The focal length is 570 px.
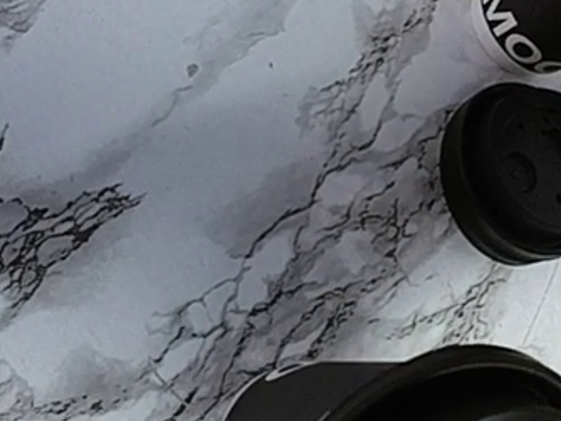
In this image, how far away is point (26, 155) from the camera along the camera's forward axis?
197 millimetres

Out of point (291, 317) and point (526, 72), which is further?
point (526, 72)

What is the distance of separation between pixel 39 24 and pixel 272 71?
0.325 feet

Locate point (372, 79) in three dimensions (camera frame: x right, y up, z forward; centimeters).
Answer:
(4.1, 5.9, 24.7)

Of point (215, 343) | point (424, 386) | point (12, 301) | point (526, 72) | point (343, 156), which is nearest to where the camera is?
point (424, 386)

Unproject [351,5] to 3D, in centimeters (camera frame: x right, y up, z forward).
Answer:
(3.2, 9.5, 25.1)

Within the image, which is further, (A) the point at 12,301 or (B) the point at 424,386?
(A) the point at 12,301

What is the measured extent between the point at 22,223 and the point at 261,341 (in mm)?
99

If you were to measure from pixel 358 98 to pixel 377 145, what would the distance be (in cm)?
2.2

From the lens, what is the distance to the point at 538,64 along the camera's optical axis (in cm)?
25.5

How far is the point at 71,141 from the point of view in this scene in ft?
0.666

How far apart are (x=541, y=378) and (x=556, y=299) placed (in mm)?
172

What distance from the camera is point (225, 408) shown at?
0.674 feet

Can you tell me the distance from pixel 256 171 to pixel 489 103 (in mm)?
112

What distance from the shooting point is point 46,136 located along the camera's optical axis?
0.200 m

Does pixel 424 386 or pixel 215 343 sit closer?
pixel 424 386

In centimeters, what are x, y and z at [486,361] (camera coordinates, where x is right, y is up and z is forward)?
(4.2, -3.2, 11.0)

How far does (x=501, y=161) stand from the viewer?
231 mm

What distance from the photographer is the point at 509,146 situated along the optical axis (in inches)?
9.24

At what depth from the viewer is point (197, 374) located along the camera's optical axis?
0.205 m

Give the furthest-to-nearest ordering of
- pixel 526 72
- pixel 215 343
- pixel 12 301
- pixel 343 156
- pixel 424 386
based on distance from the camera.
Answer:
pixel 526 72
pixel 343 156
pixel 215 343
pixel 12 301
pixel 424 386

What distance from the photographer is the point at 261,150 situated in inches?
8.91

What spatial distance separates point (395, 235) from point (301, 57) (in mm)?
87
